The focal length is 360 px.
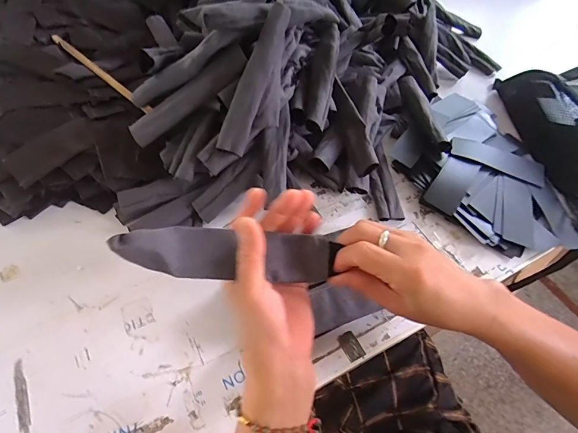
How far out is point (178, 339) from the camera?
0.417m

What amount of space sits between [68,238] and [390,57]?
67.6 centimetres

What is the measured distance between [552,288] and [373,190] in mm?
1154

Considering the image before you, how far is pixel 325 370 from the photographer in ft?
1.328

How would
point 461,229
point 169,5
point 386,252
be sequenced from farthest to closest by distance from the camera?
1. point 169,5
2. point 461,229
3. point 386,252

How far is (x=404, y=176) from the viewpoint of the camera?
0.585 m

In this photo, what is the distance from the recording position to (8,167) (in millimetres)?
477

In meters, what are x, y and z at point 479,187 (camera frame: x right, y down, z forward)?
(0.288, -0.045, 0.552)

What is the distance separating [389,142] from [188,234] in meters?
0.459

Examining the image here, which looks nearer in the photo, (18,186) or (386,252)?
(386,252)

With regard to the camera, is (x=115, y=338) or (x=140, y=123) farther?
(x=140, y=123)

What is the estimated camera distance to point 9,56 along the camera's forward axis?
1.842 ft

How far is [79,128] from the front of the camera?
0.512m

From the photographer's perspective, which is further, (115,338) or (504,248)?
(504,248)

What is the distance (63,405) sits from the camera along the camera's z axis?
1.211 feet

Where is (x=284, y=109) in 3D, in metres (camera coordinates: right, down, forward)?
(-0.007, -0.150, 0.499)

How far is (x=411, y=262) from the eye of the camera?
276mm

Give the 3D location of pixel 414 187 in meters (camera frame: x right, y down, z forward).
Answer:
(0.197, -0.045, 0.569)

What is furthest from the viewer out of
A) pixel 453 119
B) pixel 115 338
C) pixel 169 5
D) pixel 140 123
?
pixel 169 5

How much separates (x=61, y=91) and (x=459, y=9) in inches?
42.10

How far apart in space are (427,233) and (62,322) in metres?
0.499

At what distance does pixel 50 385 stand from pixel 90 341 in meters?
0.055

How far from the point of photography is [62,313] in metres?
0.425
